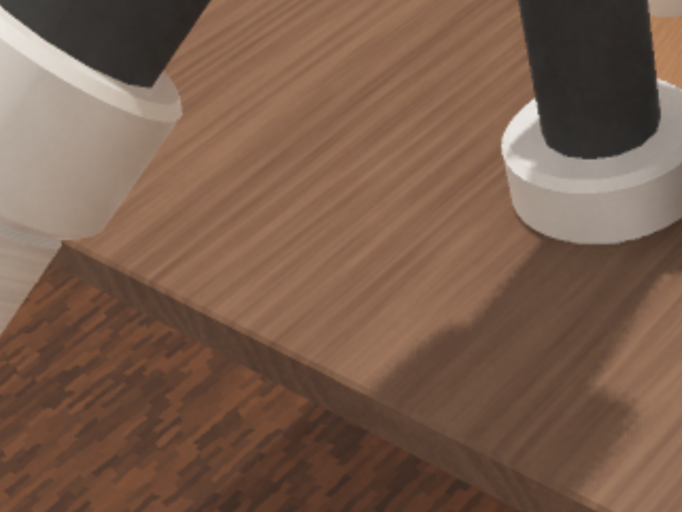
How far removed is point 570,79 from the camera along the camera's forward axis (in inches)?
22.46

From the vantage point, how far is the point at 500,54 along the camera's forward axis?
0.746 metres

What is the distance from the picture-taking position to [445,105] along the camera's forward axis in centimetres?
71.9

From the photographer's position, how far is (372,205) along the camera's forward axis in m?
0.665
